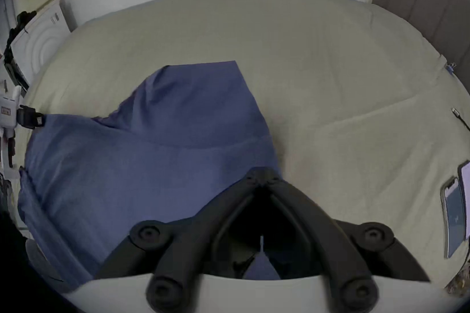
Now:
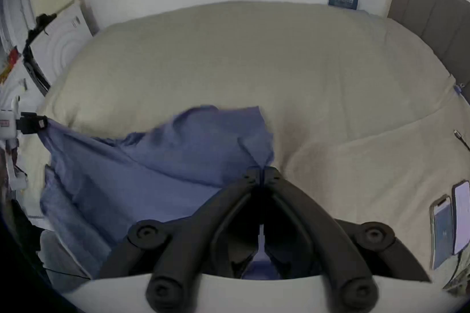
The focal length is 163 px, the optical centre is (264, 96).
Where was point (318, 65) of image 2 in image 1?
[305, 42]
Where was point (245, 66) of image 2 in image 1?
[225, 45]
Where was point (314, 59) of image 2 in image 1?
[300, 36]
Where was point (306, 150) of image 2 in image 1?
[299, 130]
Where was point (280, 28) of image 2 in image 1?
[262, 10]
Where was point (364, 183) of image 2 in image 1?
[369, 165]
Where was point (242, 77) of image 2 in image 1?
[221, 56]
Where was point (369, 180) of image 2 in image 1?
[374, 160]
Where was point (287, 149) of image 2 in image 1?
[276, 130]
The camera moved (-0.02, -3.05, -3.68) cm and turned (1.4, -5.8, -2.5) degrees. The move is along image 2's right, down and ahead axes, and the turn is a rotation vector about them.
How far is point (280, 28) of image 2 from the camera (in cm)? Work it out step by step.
In image 1: (262, 10)
Lens distortion: too large to triangulate
Depth by eye ≈ 49.1 cm
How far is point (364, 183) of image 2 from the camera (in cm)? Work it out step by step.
In image 1: (369, 165)
Lens distortion: too large to triangulate
Depth by eye ≈ 19.0 cm
